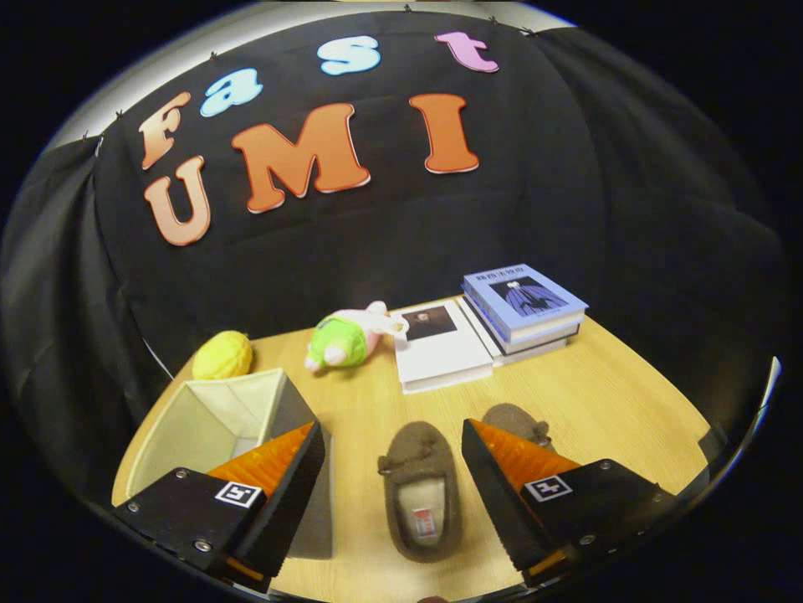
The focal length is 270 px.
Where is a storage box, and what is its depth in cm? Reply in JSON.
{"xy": [222, 415], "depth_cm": 34.9}
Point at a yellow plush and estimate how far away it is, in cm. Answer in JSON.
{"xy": [226, 353], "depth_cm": 56.3}
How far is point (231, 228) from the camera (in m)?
0.687
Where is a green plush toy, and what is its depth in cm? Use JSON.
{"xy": [348, 332], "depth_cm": 49.5}
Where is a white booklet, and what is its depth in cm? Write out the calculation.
Location: (441, 354)
Endpoints: (396, 354), (478, 335)
Apparent size = √((478 − 396)² + (354 − 335)²) = 84 px
Real size ≈ 15.8 cm
Distance = focal length × real size / apparent size = 270 × 15.8 / 84 = 50.8 cm
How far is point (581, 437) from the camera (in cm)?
25.9
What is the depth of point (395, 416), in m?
0.400
